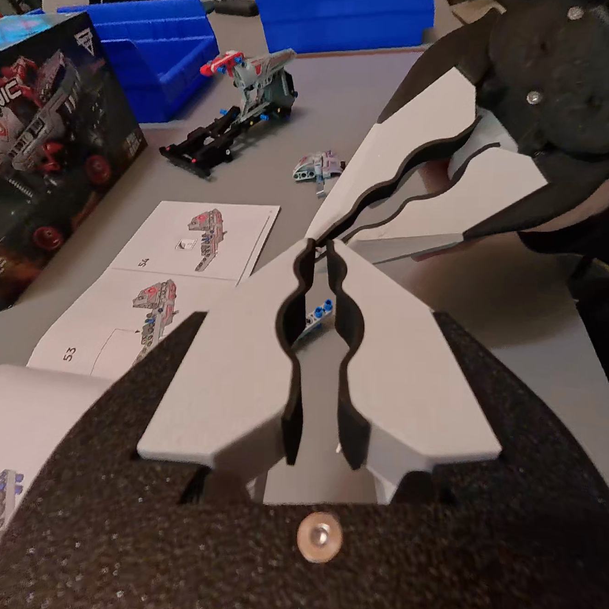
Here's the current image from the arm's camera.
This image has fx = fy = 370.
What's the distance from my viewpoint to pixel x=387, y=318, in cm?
9.5 cm
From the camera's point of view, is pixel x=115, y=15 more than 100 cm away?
no
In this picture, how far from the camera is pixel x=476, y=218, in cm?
14.4 cm
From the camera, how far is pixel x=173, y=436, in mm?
70 mm
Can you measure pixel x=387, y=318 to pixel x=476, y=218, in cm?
7.9 cm
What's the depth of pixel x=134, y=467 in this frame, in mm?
66 mm
